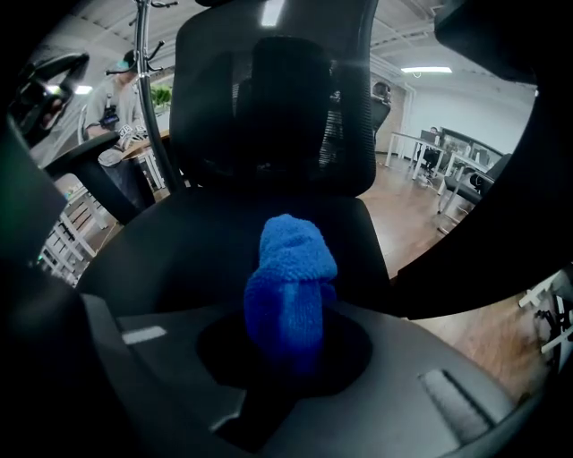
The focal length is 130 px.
Input: Seen from the camera, which is farther off, the spot at x=398, y=233 or the spot at x=276, y=104?
[A] the spot at x=398, y=233
[B] the spot at x=276, y=104
Output: A
Input: Which one is less deep in the scene, the spot at x=402, y=228 or the spot at x=293, y=108?
[A] the spot at x=402, y=228
[B] the spot at x=293, y=108
Output: B
Input: The spot at x=276, y=104 is how far from the spot at x=402, y=228?
[A] 131.3 cm
[B] 411.8 cm
[C] 232.5 cm
[D] 729.3 cm
Output: A
Input: If I'm looking through this camera, how far away is the spot at x=196, y=132?
[A] 21.6 cm
[B] 12.8 cm
Output: A
Input: distance camera the spot at x=271, y=306
[A] 10.2 cm
[B] 6.3 cm
Output: B
Input: the depth at the spot at x=356, y=208?
[A] 40.5 cm
[B] 12.6 cm
[C] 72.7 cm
[D] 22.6 cm
Output: D
